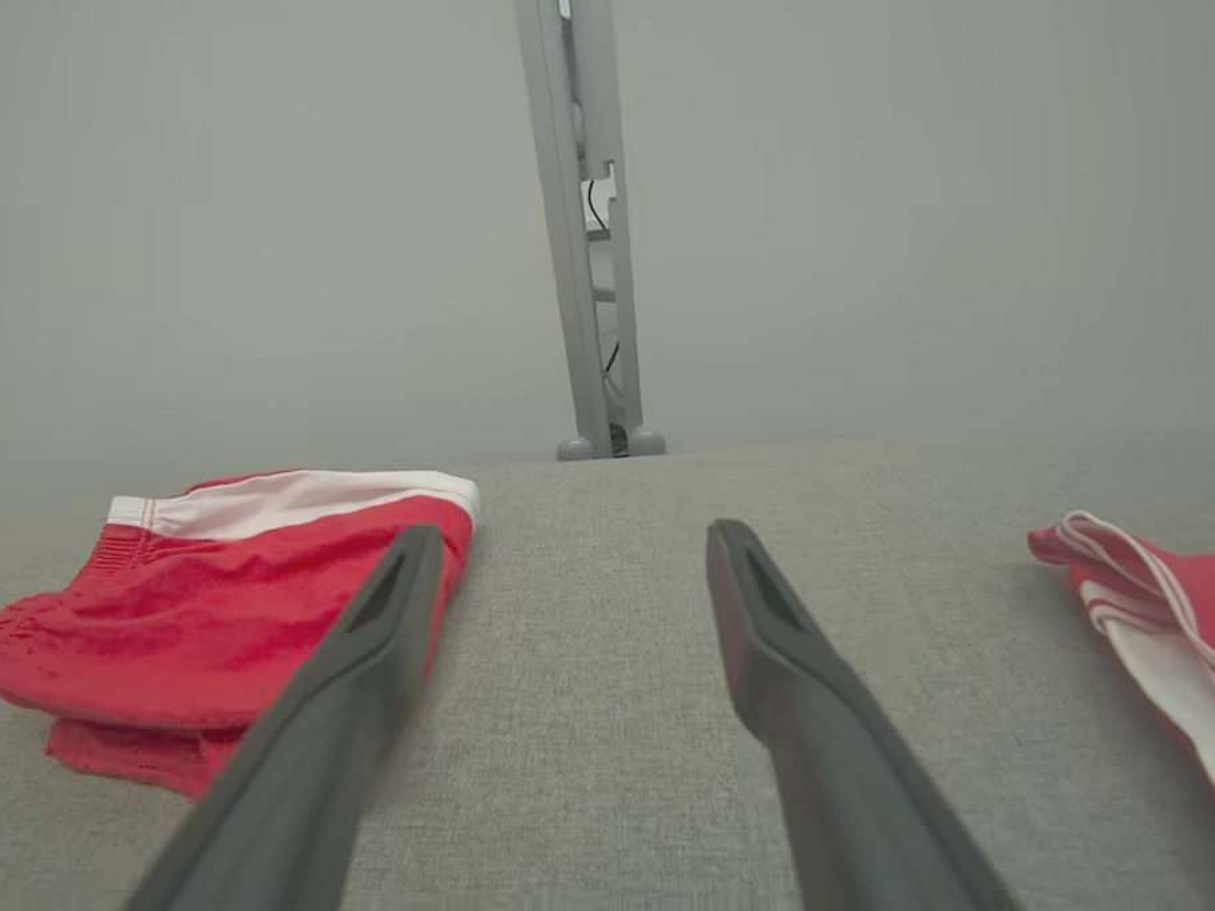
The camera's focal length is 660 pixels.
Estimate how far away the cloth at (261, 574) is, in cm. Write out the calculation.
True size ~ 15.7 cm
Opposite edges: (56, 716), (409, 472)
Apparent size = sqrt((409 - 56)**2 + (716 - 472)**2) = 429 px
Distance = focal length * true size / apparent size = 660 * 15.7 / 429 = 24.2 cm
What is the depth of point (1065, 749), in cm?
18.1
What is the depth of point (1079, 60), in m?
0.497
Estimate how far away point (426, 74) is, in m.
0.544
